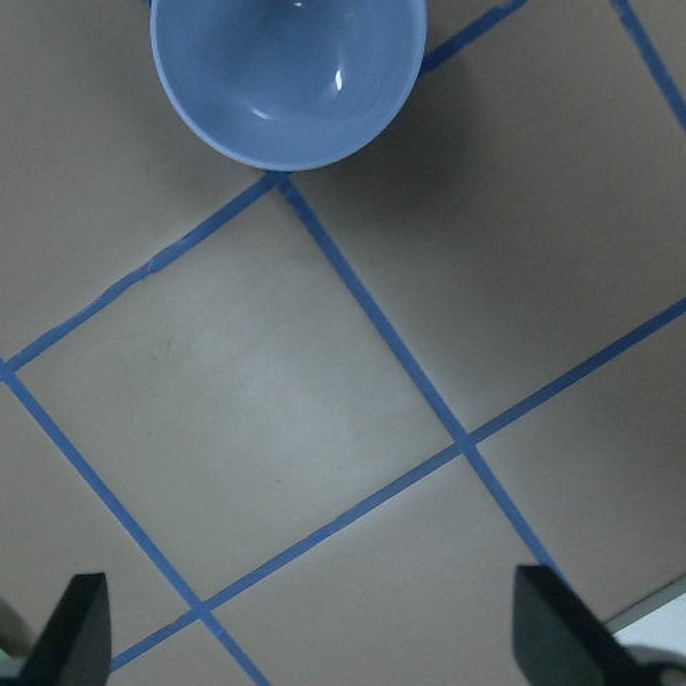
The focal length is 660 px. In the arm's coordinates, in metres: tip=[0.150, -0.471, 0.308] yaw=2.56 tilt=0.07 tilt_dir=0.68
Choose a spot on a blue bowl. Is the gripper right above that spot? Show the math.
Blue bowl: at (287, 85)
Where the gripper would land: (284, 347)
Gap right in the picture ≈ 0.003 m
Gap up in the picture ≈ 0.173 m
Picture right, in the arm's axes = (cos(yaw), sin(yaw)) = (cos(2.56), sin(2.56)) = (-0.836, 0.549)
Picture up, in the arm's axes = (-sin(yaw), cos(yaw)) = (-0.549, -0.836)
Move = gap right × picture right + gap up × picture up = 0.003 × (-0.836, 0.549) + 0.173 × (-0.549, -0.836) = (-0.097, -0.143) m
New position = tip + move = (0.150, -0.471) + (-0.097, -0.143) = (0.053, -0.614) m
Distance to move = √((-0.097)² + (-0.143)²) = 0.173 m
Lined up (within 0.02 m)? 0.173 ≥ 0.02, so no
